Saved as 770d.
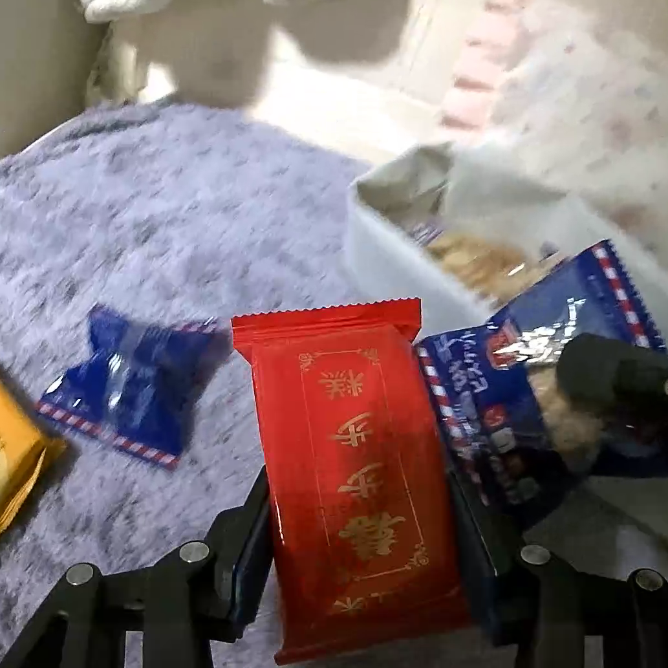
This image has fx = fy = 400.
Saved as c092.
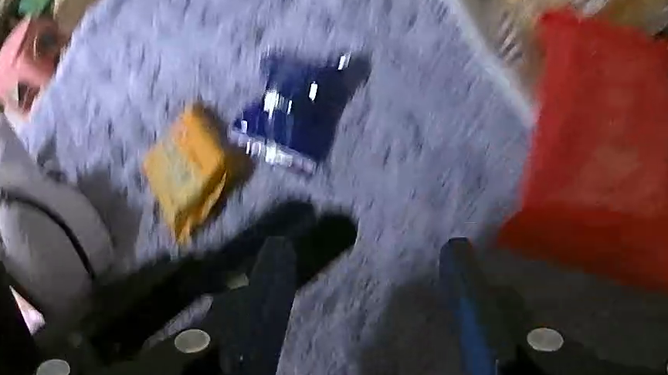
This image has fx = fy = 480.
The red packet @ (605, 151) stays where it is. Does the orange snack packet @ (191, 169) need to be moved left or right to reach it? Right
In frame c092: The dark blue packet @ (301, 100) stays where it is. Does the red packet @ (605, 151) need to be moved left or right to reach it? Left
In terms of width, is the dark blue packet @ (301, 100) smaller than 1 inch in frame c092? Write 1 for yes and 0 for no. 0
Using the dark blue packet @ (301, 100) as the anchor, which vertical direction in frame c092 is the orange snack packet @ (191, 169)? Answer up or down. Down
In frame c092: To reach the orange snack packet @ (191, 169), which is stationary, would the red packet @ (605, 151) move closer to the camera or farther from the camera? Farther
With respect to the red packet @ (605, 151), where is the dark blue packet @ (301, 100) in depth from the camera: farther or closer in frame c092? Farther
